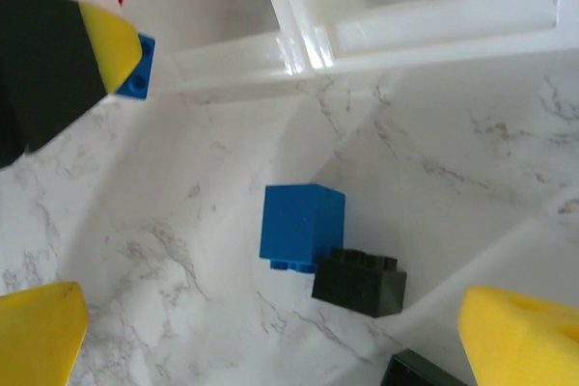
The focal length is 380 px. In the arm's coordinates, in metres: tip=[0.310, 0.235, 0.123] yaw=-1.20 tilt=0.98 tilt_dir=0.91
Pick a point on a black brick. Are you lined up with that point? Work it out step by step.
Black brick: pixel (359, 280)
Where the gripper would land if it went straight down: (415, 303)
Offset right in the image ≈ -0.012 m
Offset up in the image ≈ 0.009 m
Image right, in the arm's axes = (cos(yaw), sin(yaw)) = (cos(-1.20), sin(-1.20)) = (0.362, -0.932)
Image up, in the arm's axes = (-sin(yaw), cos(yaw)) = (0.932, 0.362)
Move = offset right · image right + offset up · image up = -0.012 · (0.362, -0.932) + 0.009 · (0.932, 0.362) = (0.004, 0.014) m
New position = tip + move = (0.310, 0.235) + (0.004, 0.014) = (0.314, 0.249) m
Length of the move = √(0.004² + 0.014²) = 0.015 m
Lined up (within 0.02 m)? 0.015 < 0.02, so yes
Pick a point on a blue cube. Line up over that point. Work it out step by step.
Blue cube: pixel (301, 222)
Where the gripper would land if it went straight down: (415, 303)
Offset right in the image ≈ -0.039 m
Offset up in the image ≈ 0.037 m
Image right, in the arm's axes = (cos(yaw), sin(yaw)) = (cos(-1.20), sin(-1.20)) = (0.362, -0.932)
Image up, in the arm's axes = (-sin(yaw), cos(yaw)) = (0.932, 0.362)
Move = offset right · image right + offset up · image up = -0.039 · (0.362, -0.932) + 0.037 · (0.932, 0.362) = (0.020, 0.050) m
New position = tip + move = (0.310, 0.235) + (0.020, 0.050) = (0.330, 0.285) m
Length of the move = √(0.020² + 0.050²) = 0.054 m
Lined up before the move (within 0.02 m)? 0.054 ≥ 0.02, so no
